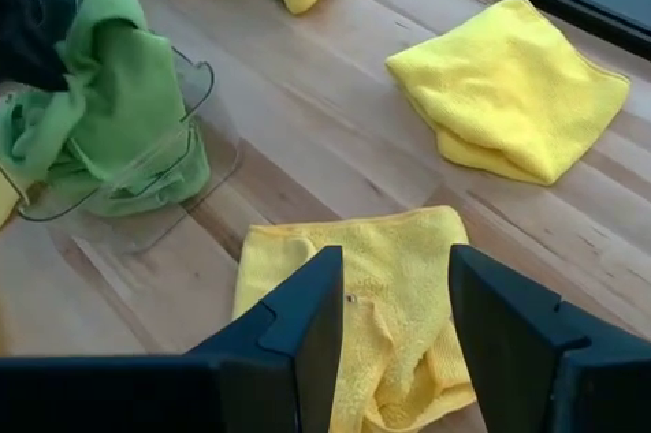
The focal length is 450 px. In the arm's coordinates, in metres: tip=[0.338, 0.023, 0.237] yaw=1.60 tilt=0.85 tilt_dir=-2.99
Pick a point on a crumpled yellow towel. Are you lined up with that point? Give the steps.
Crumpled yellow towel: pixel (365, 282)
Where the gripper would land, going straight down: (420, 363)
Gap right in the picture ≈ -0.040 m
Gap up in the picture ≈ 0.065 m
Picture right, in the arm's axes = (cos(yaw), sin(yaw)) = (cos(1.60), sin(1.60)) = (-0.029, 1.000)
Picture up, in the arm's axes = (-sin(yaw), cos(yaw)) = (-1.000, -0.029)
Move = gap right · picture right + gap up · picture up = -0.040 · (-0.029, 1.000) + 0.065 · (-1.000, -0.029) = (-0.064, -0.042) m
Goal = tip + move = (0.338, 0.023) + (-0.064, -0.042) = (0.274, -0.019) m
Distance to move = √((-0.064)² + (-0.042)²) = 0.077 m
Lined up (within 0.02 m)? 0.077 ≥ 0.02, so no
